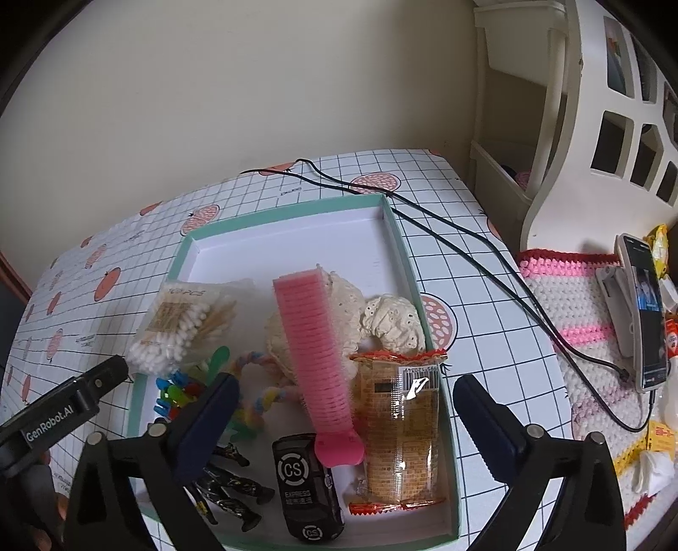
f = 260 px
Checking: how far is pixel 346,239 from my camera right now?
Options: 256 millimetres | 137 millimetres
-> 256 millimetres
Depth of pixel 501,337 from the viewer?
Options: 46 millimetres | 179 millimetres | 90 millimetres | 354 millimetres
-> 179 millimetres
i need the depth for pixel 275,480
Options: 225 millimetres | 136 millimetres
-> 136 millimetres
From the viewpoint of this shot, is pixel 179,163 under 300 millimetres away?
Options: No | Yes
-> No
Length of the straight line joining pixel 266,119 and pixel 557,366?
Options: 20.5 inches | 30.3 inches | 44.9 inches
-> 20.5 inches
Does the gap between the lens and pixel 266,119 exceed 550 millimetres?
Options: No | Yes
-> No
